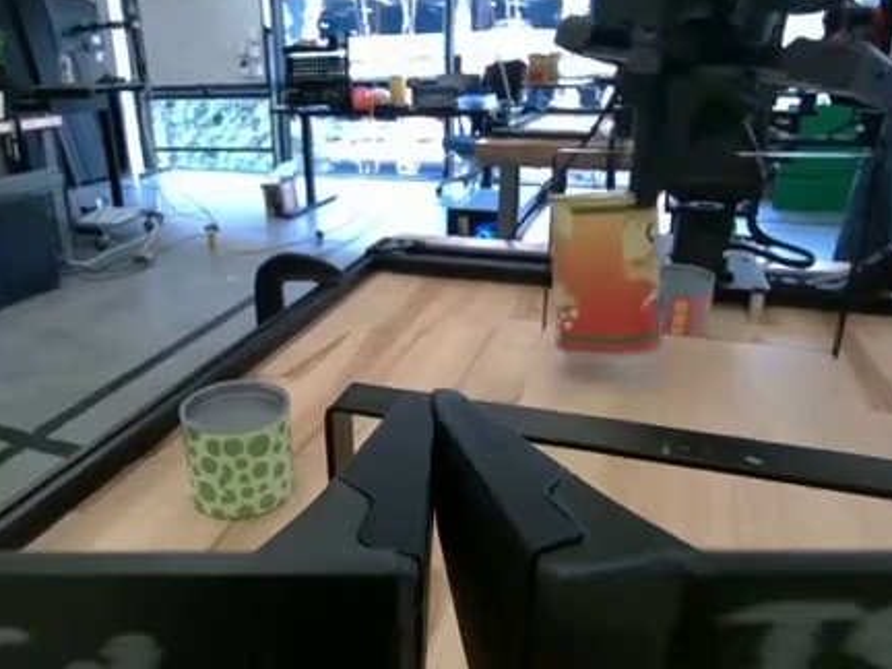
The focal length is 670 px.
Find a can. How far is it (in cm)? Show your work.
Position in the image: (603, 228)
Endpoints: (602, 192), (607, 351)
Apparent size = sqrt((607 - 602)^2 + (351 - 192)^2) = 159 px
Physical size ≈ 10.2 cm
Depth = focal length * physical size / apparent size = 670 * 10.2 / 159 = 43.0 cm
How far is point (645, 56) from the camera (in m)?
0.372
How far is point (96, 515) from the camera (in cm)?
38.7
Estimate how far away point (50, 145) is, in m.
3.406
